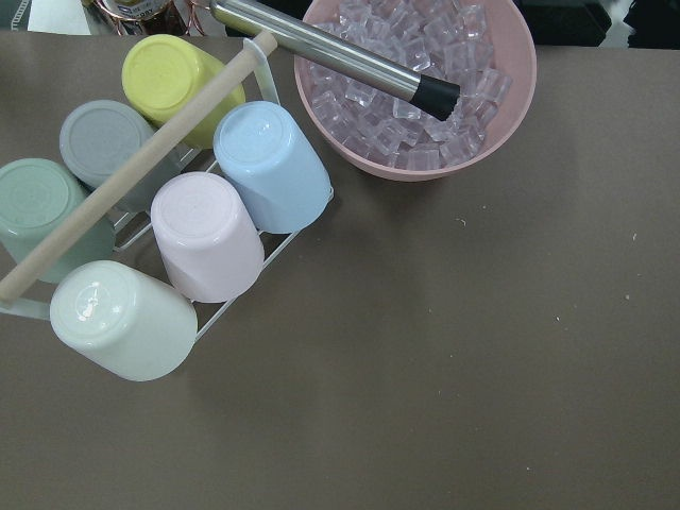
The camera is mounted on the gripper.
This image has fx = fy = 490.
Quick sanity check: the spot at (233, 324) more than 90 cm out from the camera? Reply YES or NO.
NO
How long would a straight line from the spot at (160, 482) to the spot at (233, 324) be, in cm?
14.7 cm
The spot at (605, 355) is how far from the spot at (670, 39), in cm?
37.0 cm
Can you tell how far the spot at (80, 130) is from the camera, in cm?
31.7 cm
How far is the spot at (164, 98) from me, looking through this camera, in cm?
32.8 cm
